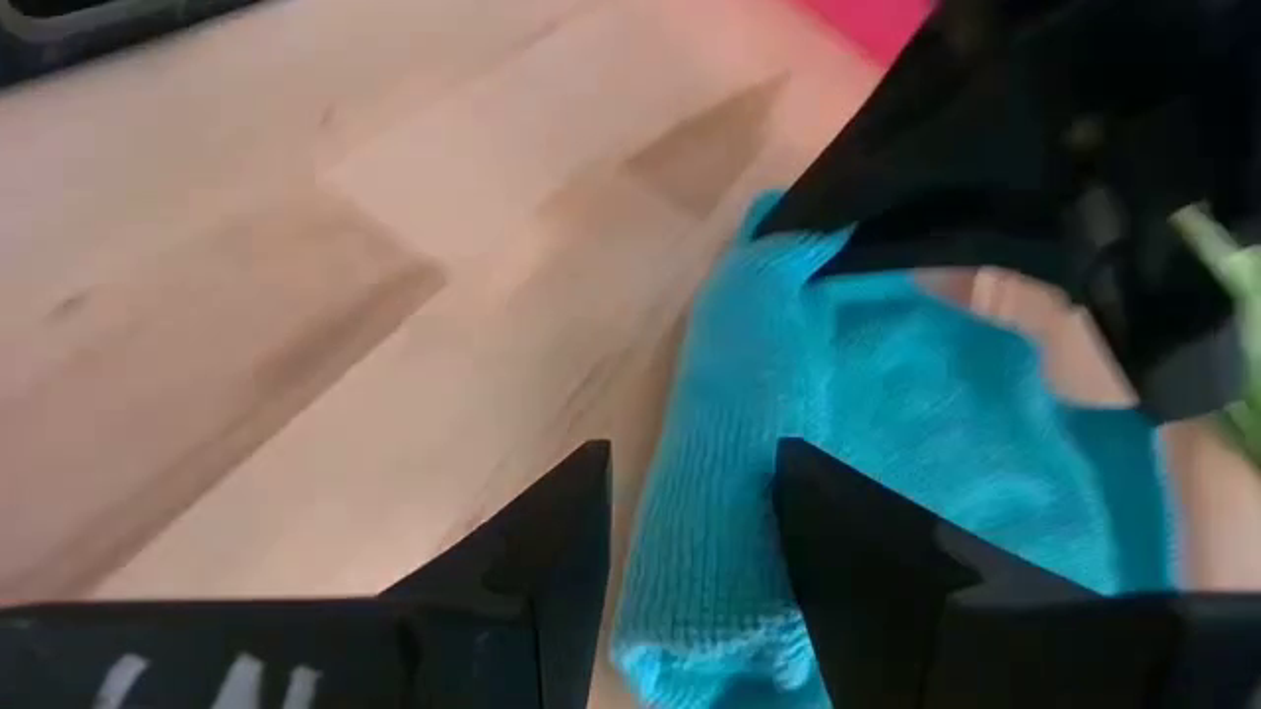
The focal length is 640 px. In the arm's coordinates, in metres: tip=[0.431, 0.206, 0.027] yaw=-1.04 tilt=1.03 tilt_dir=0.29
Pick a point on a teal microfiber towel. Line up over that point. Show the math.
Teal microfiber towel: pixel (842, 363)
Going straight down, the gripper lands at: (691, 476)
Error right in the image: about 0.053 m
Error up in the image: about 0.048 m
Image right, in the arm's axes = (cos(yaw), sin(yaw)) = (cos(-1.04), sin(-1.04)) = (0.506, -0.862)
Image up, in the arm's axes = (-sin(yaw), cos(yaw)) = (0.862, 0.506)
Move = error right * image right + error up * image up = 0.053 * (0.506, -0.862) + 0.048 * (0.862, 0.506) = (0.068, -0.021) m
Goal = tip + move = (0.431, 0.206) + (0.068, -0.021) = (0.499, 0.185) m
Length of the move = sqrt(0.068^2 + (-0.021)^2) = 0.071 m
Lined up before the move (within 0.02 m)? 0.071 >= 0.02, so no
